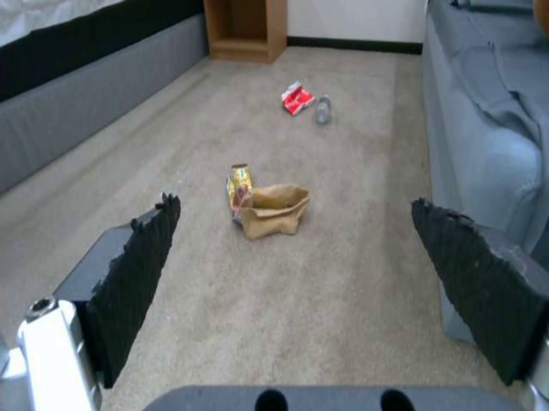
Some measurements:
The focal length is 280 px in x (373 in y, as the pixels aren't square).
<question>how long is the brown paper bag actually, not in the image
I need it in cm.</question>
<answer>16.8 cm</answer>
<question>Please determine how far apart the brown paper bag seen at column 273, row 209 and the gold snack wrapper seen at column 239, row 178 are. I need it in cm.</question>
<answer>17.3 cm</answer>
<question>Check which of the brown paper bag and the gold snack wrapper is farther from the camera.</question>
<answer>The gold snack wrapper</answer>
